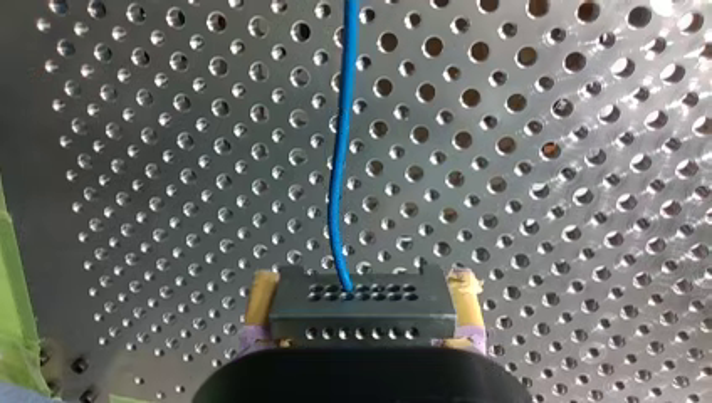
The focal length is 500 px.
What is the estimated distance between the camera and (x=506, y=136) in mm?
237

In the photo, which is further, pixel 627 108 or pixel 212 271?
pixel 212 271

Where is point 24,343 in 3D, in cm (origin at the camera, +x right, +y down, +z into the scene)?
(-23.4, 9.0, 35.5)

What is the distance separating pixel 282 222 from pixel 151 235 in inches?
3.20

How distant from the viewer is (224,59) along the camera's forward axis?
0.24m

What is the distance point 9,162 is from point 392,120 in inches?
8.70

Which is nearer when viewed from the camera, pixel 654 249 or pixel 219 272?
pixel 654 249

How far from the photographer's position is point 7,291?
335 millimetres

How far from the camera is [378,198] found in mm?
260

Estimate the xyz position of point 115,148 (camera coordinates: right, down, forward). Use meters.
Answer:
(-0.131, -0.036, 0.273)

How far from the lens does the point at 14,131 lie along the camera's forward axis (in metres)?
0.28

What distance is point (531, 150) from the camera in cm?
23.7

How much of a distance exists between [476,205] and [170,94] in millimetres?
163

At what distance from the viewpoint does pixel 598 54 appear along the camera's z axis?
214mm

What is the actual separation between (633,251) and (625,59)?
0.09 meters

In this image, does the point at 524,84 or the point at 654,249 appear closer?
the point at 524,84

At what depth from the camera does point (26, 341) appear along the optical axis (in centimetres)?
35.4
